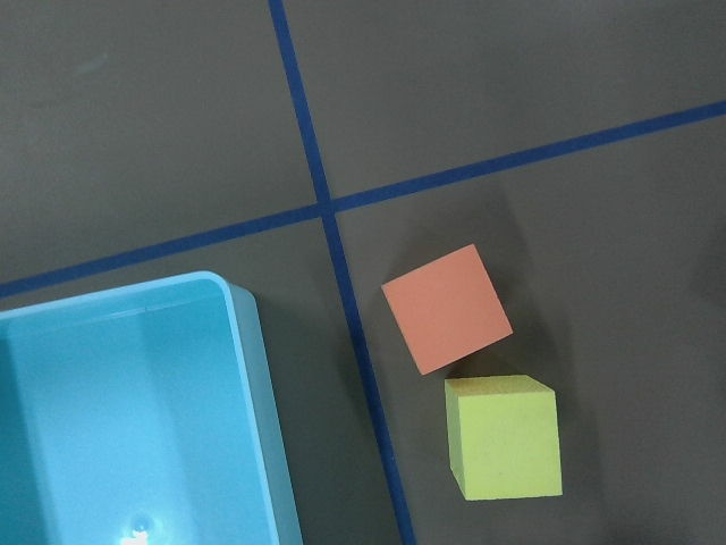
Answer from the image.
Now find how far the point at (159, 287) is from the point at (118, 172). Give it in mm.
147 millimetres or so.

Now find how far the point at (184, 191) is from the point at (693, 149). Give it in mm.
377 millimetres or so.

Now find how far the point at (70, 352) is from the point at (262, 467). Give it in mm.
194 millimetres or so.

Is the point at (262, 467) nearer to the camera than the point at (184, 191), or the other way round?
Going with the point at (262, 467).

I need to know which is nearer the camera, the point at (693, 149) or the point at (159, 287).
Going with the point at (159, 287).

